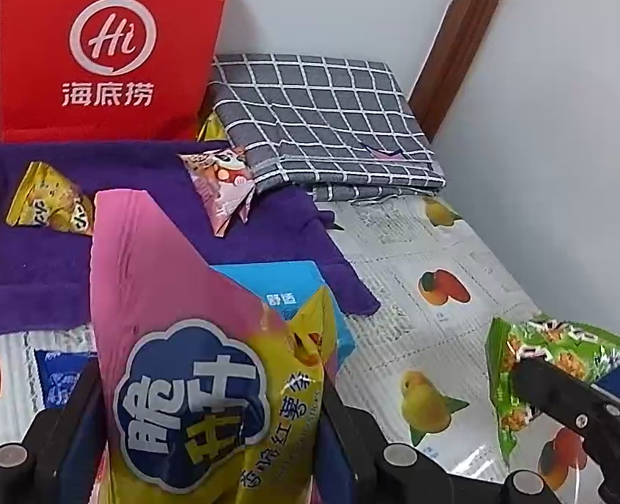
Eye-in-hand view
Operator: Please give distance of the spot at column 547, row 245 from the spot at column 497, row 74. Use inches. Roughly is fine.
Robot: roughly 11 inches
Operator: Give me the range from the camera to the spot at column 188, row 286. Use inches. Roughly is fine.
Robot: roughly 4 inches
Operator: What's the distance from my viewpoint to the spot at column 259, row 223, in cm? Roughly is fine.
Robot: roughly 47 centimetres
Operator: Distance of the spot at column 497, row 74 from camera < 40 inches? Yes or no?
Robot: yes
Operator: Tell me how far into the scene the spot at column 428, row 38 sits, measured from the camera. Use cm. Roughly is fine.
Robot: roughly 72 centimetres
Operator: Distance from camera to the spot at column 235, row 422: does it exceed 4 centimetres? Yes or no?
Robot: yes
